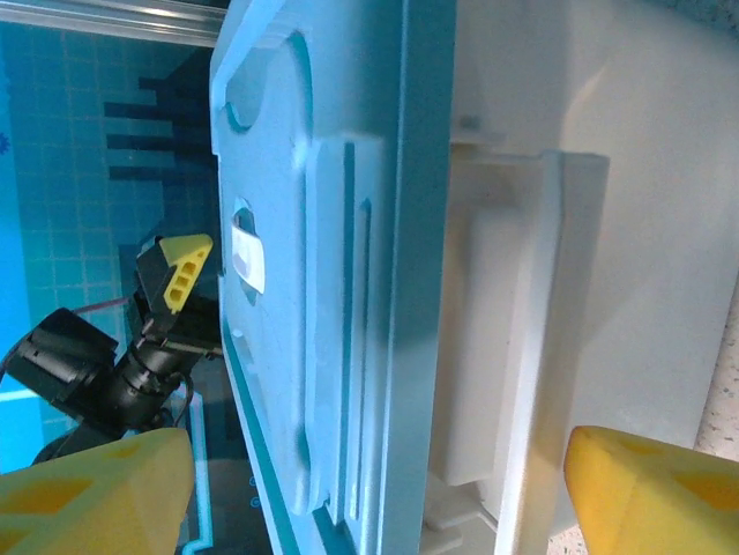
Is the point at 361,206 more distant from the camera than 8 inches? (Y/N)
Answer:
N
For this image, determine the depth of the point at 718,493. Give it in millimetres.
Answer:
68 millimetres
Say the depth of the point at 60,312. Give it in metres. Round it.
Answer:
0.40 metres
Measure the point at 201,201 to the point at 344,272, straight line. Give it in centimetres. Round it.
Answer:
64 centimetres
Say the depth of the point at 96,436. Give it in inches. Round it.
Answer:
15 inches
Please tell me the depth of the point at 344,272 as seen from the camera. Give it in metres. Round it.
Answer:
0.09 metres
